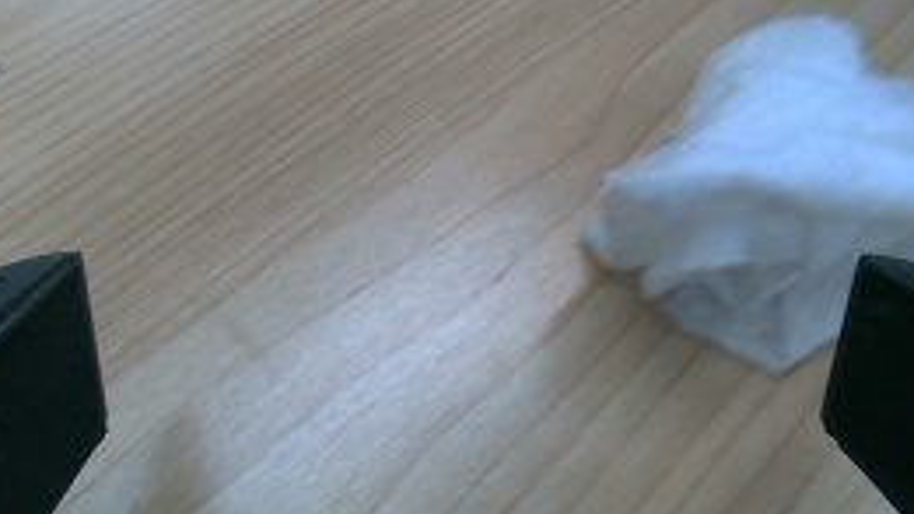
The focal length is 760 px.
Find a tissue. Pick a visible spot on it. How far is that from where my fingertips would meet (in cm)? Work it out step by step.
Where the fingertips would meet: at (484, 307), depth ≈ 11.2 cm
Tissue: at (810, 218), depth ≈ 9.9 cm
Ahead = object depth - fingertip depth = 9.9 - 11.2 = -1.3 cm
Right of the fingertips ≈ 4.2 cm
Down from the fingertips ≈ -1.2 cm
Straight-line distance = sqrt(ahead^2 + right^2 + down^2) = sqrt((-1.3)^2 + 4.2^2 + (-1.2)^2) = 4.6 cm
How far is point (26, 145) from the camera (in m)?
0.140
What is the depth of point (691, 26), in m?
0.160
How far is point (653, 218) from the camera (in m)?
0.105
